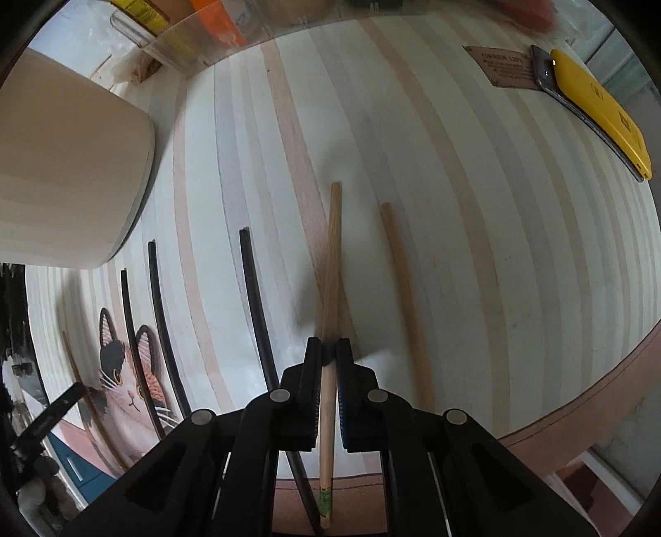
- Depth reading at pixel column 236, row 254?
- 15.1 centimeters
- ok so pixel column 443, row 275 and pixel column 201, row 415, which one is further away from the camera in this shot
- pixel column 443, row 275
- Quick one: depth of pixel column 228, row 280?
- 15.1 centimeters
- Work out how far pixel column 301, row 231 is from pixel column 443, row 275.
- 8.4 centimeters
- Is pixel column 144, row 151 nearer than 27 centimeters to the camera or not? Answer yes or no.
- yes
- Estimate depth: pixel column 301, row 231.
- 14.4 centimeters
- Pixel column 452, row 226 — depth?
- 12.9 centimeters
